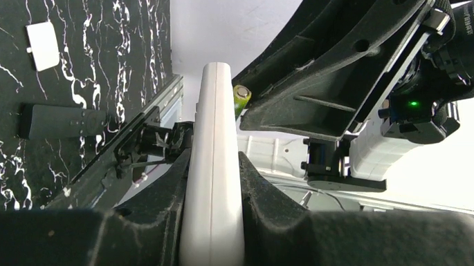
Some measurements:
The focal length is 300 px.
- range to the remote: 0.34 meters
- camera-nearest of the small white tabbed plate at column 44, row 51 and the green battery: the green battery
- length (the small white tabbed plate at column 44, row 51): 0.05 meters
